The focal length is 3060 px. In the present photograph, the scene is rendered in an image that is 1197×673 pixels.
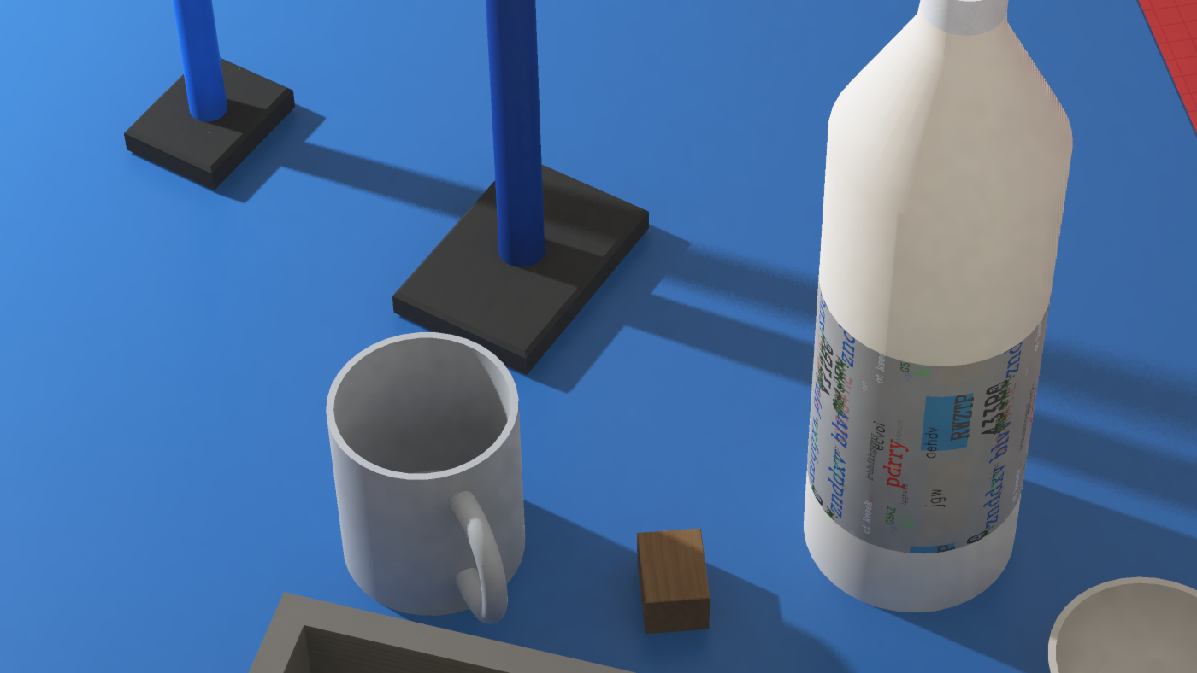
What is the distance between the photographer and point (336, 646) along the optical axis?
43.64 inches

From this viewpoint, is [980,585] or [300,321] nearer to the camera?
[980,585]

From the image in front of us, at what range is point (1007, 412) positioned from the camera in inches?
46.08

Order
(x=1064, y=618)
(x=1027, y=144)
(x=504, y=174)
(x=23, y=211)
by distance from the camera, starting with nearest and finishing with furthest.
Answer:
(x=1027, y=144), (x=1064, y=618), (x=504, y=174), (x=23, y=211)

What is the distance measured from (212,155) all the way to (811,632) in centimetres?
37.1

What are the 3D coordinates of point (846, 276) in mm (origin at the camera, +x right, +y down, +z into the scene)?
(91, -22, 1126)

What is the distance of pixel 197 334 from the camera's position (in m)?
1.36

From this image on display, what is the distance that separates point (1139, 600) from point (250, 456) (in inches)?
14.89

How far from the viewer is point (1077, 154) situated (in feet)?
4.67

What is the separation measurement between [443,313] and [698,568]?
18.1 cm

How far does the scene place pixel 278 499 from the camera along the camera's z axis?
129.4cm

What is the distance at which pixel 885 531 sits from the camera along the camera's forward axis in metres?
1.22

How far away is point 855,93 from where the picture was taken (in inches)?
43.14

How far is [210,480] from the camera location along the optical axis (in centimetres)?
130.1

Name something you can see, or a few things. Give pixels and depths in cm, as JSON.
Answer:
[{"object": "mug", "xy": [433, 516], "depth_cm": 120.4}]

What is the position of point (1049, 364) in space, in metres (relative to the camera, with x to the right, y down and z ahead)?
(0.197, 0.012, 1.338)

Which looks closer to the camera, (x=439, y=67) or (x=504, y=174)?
(x=504, y=174)

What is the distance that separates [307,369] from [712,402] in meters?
0.18
